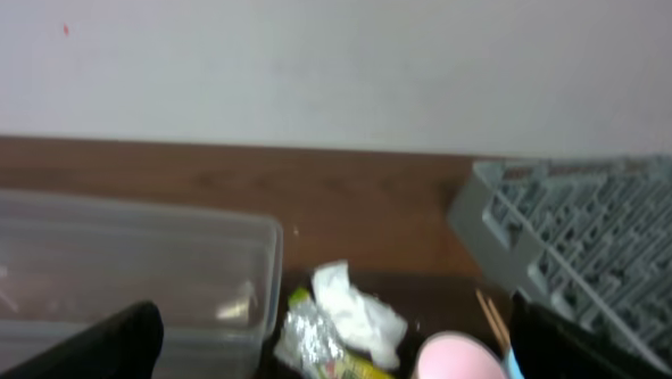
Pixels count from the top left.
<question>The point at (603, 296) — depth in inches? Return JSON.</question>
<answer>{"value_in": 19.0}</answer>
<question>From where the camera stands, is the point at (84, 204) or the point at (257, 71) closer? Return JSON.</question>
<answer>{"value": "point at (84, 204)"}</answer>
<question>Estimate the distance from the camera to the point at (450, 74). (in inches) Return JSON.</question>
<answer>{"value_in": 24.8}</answer>
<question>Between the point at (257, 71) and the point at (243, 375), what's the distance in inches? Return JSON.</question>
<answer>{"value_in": 16.6}</answer>
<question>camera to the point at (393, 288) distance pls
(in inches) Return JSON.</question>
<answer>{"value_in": 17.7}</answer>
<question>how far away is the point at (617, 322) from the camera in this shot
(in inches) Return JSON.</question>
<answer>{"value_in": 13.5}</answer>
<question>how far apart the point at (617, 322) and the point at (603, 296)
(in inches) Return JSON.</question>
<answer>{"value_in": 6.5}</answer>
